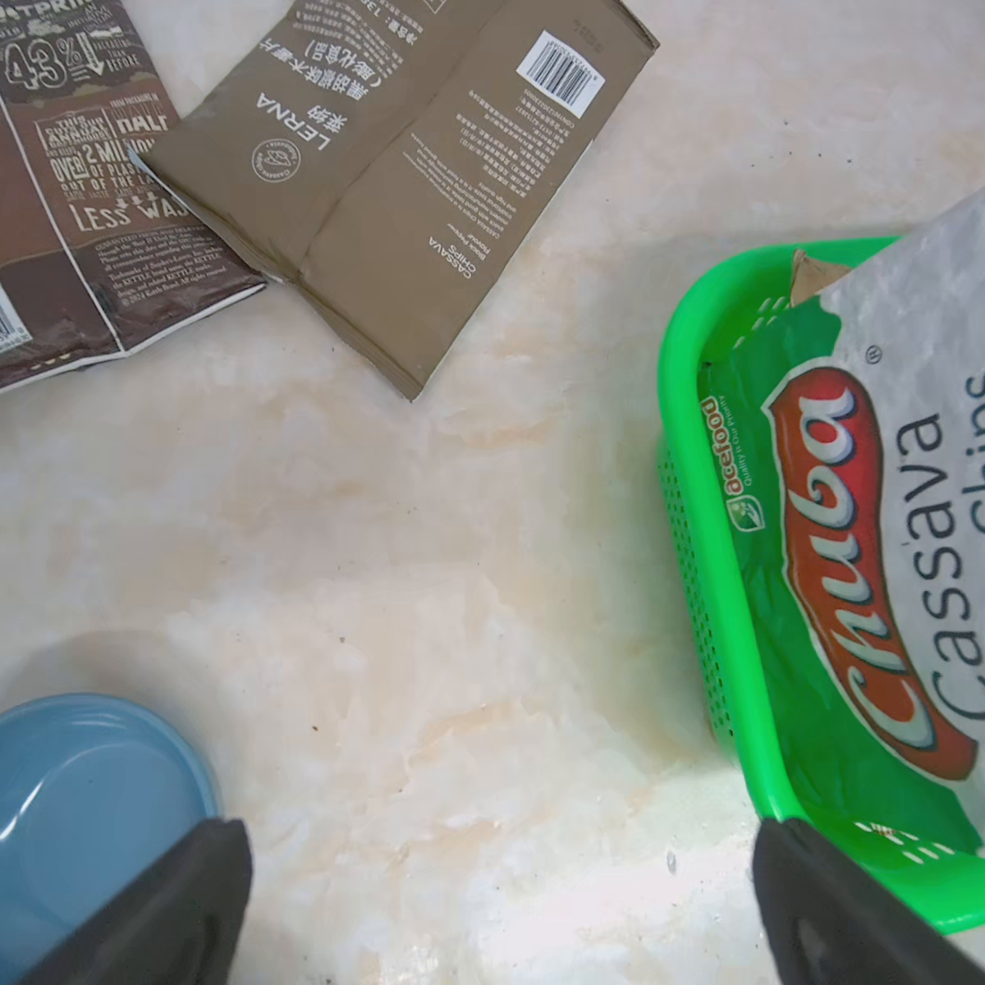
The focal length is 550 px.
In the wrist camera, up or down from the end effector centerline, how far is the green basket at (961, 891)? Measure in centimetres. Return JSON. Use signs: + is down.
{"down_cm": 12.2}
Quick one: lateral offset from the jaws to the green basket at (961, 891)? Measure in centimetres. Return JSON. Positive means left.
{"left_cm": -17.9}
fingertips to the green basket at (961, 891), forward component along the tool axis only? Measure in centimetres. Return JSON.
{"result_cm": 6.2}
